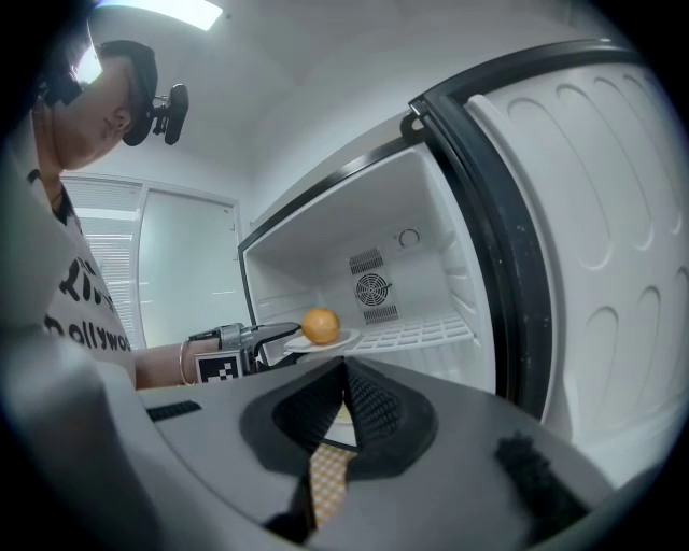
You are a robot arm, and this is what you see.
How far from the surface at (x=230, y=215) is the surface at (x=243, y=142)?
About 129 cm

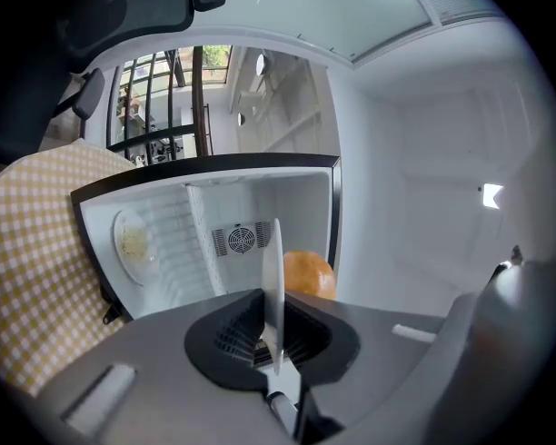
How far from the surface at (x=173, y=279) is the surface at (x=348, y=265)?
About 182 cm

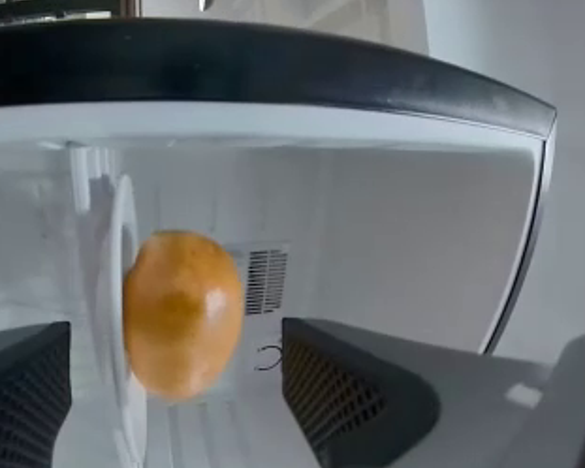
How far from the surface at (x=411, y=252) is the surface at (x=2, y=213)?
About 38 cm

